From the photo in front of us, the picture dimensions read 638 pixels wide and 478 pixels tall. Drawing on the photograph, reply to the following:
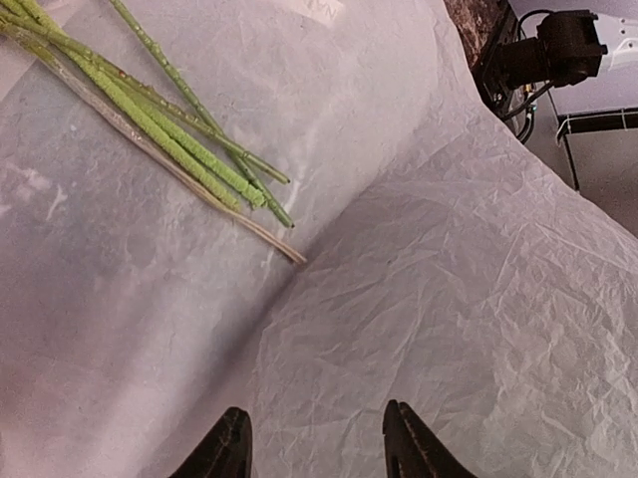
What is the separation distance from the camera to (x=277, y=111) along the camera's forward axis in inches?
7.88

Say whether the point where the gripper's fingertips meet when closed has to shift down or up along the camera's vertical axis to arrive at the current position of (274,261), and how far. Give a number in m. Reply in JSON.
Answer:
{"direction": "up", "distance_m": 0.041}

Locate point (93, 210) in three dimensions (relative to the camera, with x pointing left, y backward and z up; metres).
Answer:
(0.106, -0.144, 0.014)

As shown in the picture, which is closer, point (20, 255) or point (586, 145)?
point (20, 255)

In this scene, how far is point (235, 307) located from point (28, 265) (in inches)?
4.57

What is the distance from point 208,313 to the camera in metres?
0.18

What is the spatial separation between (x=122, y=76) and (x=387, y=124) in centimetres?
19.3

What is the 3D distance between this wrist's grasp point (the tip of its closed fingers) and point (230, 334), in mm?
108

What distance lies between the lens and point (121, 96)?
0.14 m

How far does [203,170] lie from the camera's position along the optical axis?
17.2 centimetres

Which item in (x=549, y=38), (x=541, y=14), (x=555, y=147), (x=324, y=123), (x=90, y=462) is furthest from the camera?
(x=555, y=147)

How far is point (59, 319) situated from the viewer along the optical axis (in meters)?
0.13

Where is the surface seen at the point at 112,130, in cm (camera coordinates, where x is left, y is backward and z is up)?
(10.0, -14.7, 5.5)

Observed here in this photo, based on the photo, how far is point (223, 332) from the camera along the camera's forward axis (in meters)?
0.19

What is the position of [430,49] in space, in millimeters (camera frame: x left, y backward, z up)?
(-119, -289, 189)

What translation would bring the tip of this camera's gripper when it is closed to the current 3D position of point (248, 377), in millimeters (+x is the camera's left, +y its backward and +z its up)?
(40, -103, -30)

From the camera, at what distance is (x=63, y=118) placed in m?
0.13

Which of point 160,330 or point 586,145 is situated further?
point 586,145

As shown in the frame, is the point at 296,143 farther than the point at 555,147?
No

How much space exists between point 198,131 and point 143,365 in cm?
12.9

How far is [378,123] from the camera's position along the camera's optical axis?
0.25 meters

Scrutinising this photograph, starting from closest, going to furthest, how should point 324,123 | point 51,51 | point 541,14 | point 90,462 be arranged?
1. point 51,51
2. point 90,462
3. point 324,123
4. point 541,14

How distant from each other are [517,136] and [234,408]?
0.49 metres

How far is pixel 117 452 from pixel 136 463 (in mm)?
14

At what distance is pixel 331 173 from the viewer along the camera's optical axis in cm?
22.6

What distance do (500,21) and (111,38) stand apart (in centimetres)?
55.3

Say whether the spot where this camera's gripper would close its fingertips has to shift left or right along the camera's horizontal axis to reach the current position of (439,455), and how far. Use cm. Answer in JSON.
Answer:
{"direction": "right", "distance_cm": 2.6}
